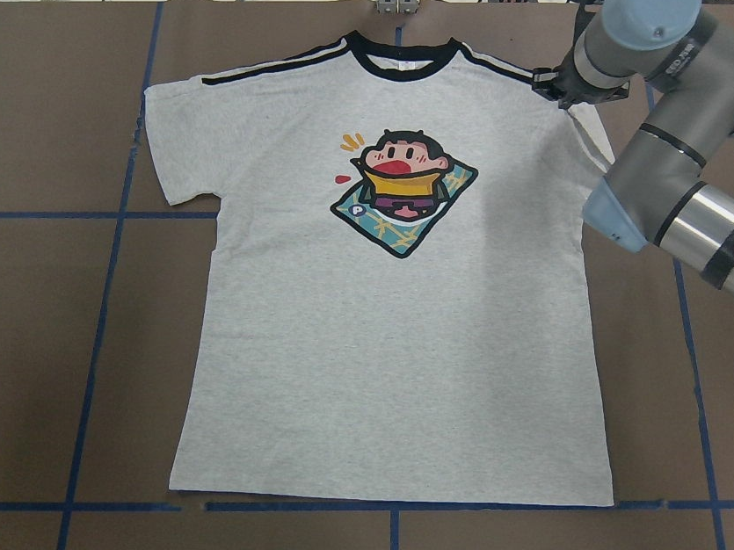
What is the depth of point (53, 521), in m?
0.743
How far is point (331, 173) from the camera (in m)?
0.926
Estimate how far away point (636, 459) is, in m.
0.785
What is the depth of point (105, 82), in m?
0.976
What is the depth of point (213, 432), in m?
0.785
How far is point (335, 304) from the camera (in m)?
0.851
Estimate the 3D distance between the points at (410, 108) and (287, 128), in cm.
19.4
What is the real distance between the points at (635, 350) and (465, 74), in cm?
50.3
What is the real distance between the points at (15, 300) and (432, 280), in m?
0.575
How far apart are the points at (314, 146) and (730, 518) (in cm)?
75.9
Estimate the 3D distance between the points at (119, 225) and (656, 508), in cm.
82.1
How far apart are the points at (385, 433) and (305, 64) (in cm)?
59.6
